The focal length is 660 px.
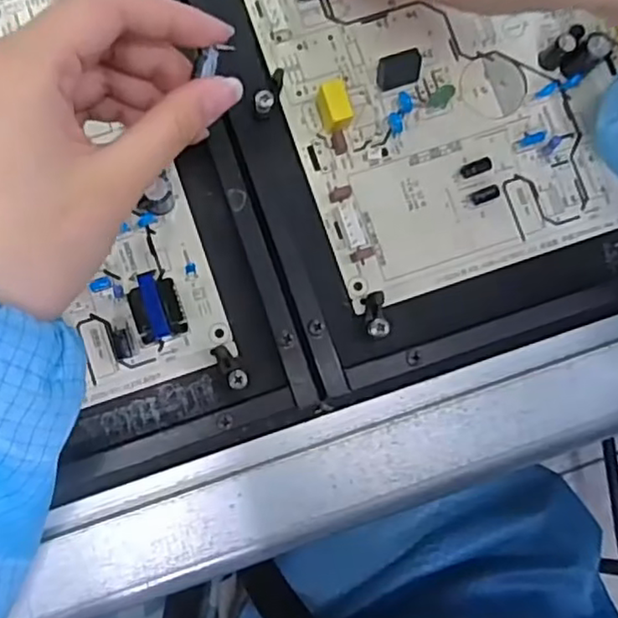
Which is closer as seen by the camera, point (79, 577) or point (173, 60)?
point (173, 60)

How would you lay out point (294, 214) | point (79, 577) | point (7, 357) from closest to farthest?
point (7, 357) < point (79, 577) < point (294, 214)

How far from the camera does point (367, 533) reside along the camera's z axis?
448 mm

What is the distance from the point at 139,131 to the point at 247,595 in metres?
0.309

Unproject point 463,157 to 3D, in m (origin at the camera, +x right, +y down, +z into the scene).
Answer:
(0.067, -0.069, 0.312)

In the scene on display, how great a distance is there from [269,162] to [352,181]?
0.039 m

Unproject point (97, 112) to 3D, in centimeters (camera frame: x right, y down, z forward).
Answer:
(-7.9, -7.3, 23.8)

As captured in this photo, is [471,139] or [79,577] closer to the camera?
[79,577]

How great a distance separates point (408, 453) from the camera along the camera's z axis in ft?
0.929

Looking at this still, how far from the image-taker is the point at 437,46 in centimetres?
31.6

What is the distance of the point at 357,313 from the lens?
298mm

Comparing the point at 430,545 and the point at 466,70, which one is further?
the point at 430,545

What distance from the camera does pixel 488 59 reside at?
12.58 inches

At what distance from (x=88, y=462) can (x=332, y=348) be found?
0.372 feet

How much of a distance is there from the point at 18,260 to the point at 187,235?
0.367 feet

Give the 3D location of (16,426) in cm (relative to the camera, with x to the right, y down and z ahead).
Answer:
(-8.4, 3.4, 18.0)

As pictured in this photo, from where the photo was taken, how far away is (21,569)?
0.238m

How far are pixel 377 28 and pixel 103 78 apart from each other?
142 mm

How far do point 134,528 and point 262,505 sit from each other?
5.3 centimetres

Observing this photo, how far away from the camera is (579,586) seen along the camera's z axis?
45.1cm

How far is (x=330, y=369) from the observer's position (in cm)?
28.4

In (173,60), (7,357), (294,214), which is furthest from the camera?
(294,214)

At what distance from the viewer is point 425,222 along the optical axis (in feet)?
1.006
